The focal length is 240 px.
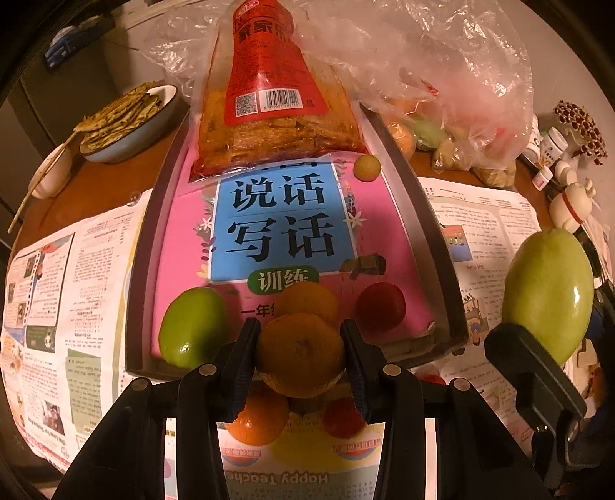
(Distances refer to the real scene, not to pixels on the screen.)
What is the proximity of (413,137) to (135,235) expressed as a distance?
317mm

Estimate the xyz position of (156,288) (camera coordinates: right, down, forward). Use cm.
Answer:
(-11.8, 2.1, 16.5)

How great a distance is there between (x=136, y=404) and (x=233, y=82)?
0.825 ft

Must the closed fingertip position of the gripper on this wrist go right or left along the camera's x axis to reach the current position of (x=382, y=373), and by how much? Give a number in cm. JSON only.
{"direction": "right", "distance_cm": 2.9}

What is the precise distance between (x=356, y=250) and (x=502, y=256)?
0.589 feet

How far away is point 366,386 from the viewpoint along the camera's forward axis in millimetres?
73

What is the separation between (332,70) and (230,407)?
0.300 meters

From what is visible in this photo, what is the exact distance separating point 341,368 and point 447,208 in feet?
0.688

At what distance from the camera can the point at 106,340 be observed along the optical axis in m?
0.151

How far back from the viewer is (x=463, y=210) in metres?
0.215

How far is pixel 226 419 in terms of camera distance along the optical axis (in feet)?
0.215

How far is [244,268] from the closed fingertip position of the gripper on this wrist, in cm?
6.9

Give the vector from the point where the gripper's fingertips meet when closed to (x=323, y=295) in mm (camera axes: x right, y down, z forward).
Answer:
(13, -16, 8)

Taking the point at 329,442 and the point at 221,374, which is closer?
the point at 221,374

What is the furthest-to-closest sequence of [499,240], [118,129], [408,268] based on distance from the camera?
1. [118,129]
2. [499,240]
3. [408,268]

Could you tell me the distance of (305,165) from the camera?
22.2 cm

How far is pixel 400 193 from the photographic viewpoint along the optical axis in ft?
0.661

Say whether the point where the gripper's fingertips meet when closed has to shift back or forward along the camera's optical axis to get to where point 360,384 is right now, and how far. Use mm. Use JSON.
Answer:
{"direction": "back", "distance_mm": 52}

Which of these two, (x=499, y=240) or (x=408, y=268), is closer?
(x=408, y=268)

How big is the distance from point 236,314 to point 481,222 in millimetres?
268

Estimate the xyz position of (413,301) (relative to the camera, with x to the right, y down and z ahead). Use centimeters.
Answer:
(8.3, 2.9, 16.4)

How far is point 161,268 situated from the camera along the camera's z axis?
0.173m

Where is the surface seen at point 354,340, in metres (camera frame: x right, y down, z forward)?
(0.023, 0.034, 0.099)

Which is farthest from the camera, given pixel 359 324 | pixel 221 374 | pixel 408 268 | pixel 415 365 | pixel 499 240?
pixel 499 240

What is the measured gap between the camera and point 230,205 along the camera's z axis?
199 mm

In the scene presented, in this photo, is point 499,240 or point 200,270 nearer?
point 200,270

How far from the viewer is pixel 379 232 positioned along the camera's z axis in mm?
190
